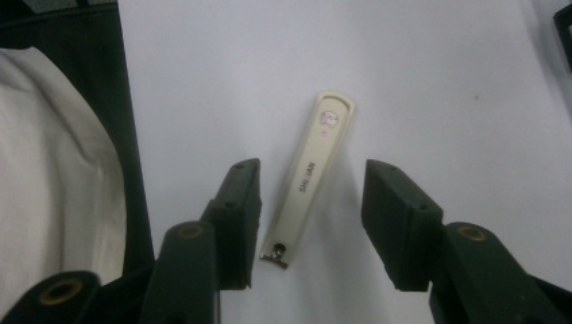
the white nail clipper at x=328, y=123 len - 2.9 inches
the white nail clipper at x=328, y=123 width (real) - 0.5 inches
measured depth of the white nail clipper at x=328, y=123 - 4.7 inches
